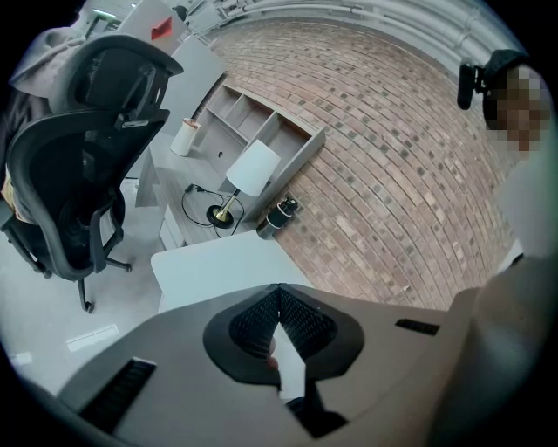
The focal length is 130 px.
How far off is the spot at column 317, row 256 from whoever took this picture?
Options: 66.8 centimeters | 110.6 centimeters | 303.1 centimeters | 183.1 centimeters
66.8 centimeters
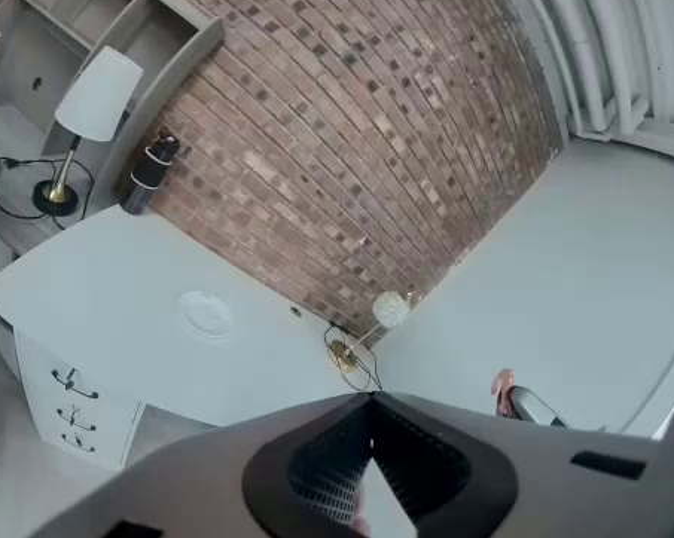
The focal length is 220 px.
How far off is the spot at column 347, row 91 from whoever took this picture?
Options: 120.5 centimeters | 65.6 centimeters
65.6 centimeters
